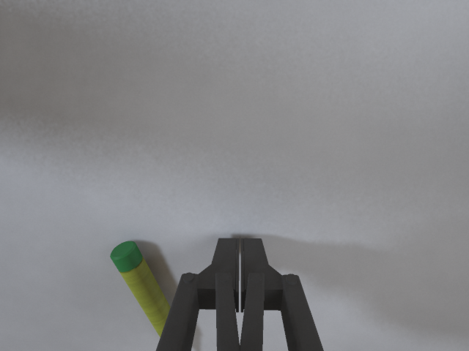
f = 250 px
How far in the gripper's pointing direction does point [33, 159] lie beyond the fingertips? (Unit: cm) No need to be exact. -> About 1cm along the axis.
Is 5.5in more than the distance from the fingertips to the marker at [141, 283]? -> yes
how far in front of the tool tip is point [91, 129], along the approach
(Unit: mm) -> Roughly 8mm ahead of the tips.
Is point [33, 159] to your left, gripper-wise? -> yes
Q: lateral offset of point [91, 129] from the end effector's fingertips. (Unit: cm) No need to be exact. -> I'd say 7cm to the left.
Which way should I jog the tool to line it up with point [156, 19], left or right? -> It's left for point [156, 19].
